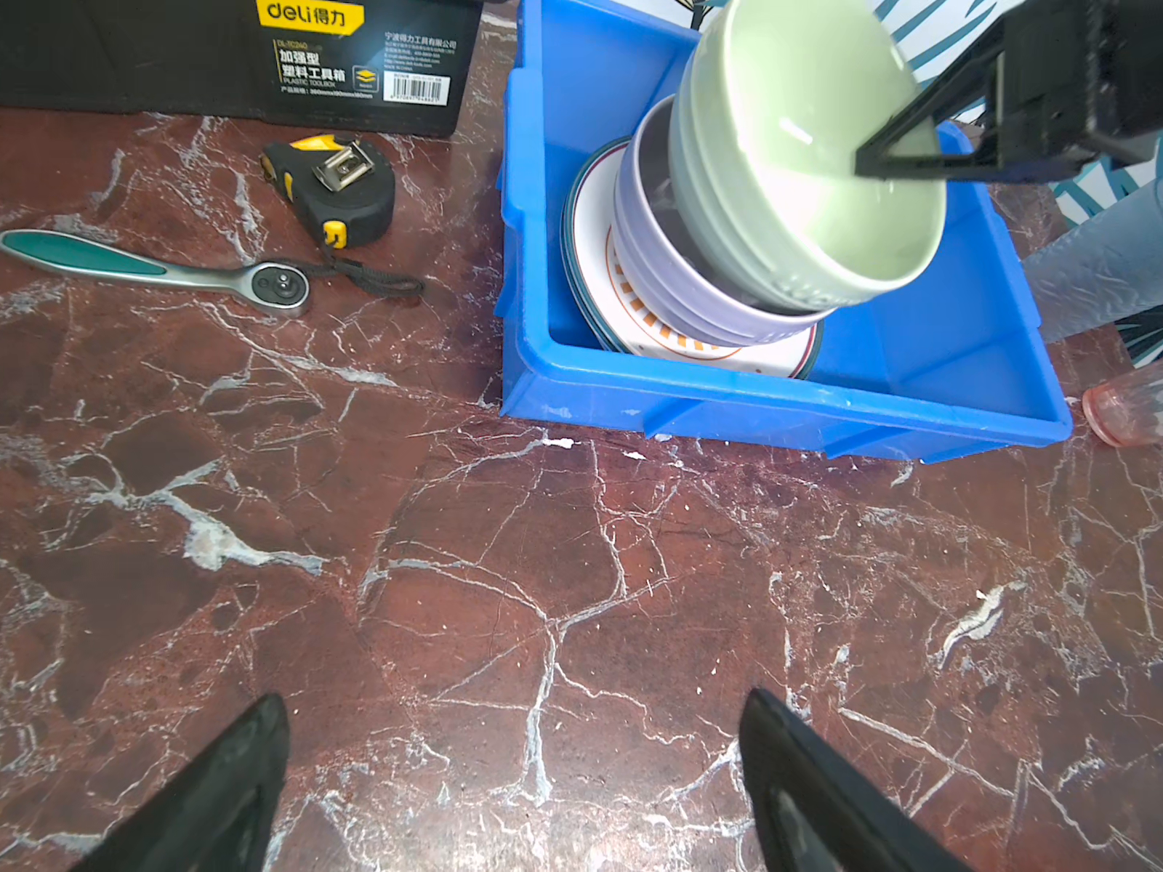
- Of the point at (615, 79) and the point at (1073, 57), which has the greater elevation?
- It's the point at (1073, 57).
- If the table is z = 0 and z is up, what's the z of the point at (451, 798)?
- Its height is 0.0 in.
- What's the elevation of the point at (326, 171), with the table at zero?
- Its height is 1.3 in.
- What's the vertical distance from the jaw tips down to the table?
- I'd estimate 7.0 in.
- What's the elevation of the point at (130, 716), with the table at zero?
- It's 0.0 in up.
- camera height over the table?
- The camera is at 11.0 in.
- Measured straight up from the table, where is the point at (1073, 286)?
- Its height is 3.4 in.
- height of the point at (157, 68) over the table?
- Its height is 1.4 in.
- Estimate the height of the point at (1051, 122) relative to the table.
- Its height is 7.8 in.
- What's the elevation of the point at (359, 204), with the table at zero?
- It's 1.2 in up.
